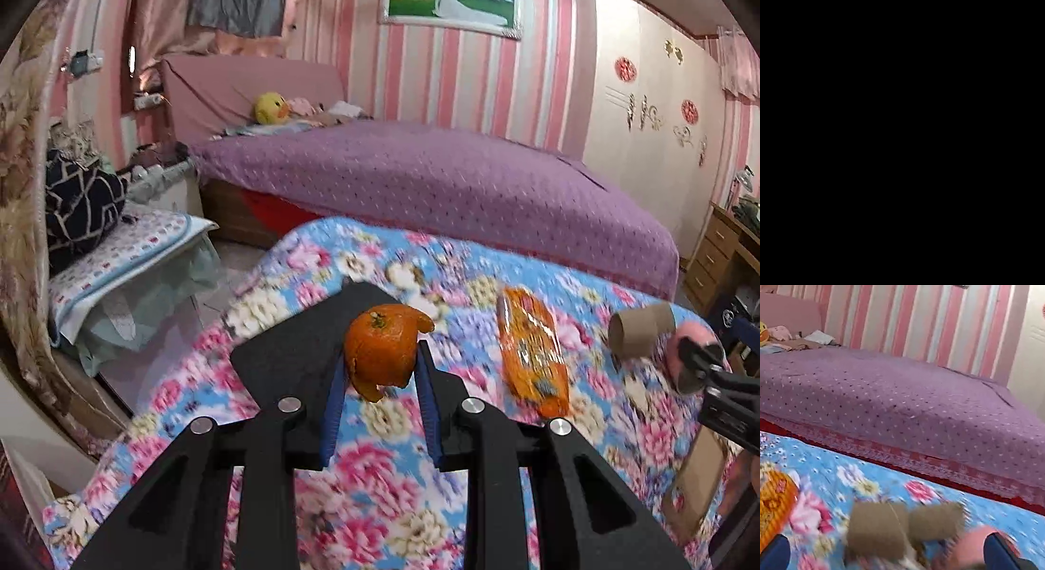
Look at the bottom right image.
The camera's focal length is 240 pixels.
Tell me which of the point at [997, 448] and the point at [946, 355] sits nearer to the lens.
a: the point at [946, 355] b: the point at [997, 448]
Answer: b
Tell me which of the point at [966, 359] and the point at [891, 438] sits nearer to the lens.
a: the point at [891, 438] b: the point at [966, 359]
Answer: a
Tell me which of the point at [829, 338] and the point at [941, 441] sits nearer to the lens.
a: the point at [941, 441] b: the point at [829, 338]
Answer: a
Calculate the distance from the point at [946, 355] to the point at [966, 359].
a: 0.47 m b: 0.23 m c: 0.06 m d: 0.12 m
Answer: b
